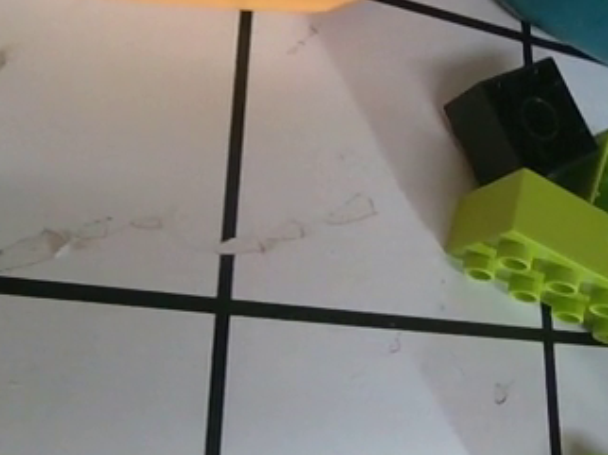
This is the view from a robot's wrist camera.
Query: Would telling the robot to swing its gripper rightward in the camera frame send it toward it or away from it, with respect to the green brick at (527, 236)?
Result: toward it
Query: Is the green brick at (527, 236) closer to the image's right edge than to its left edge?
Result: yes
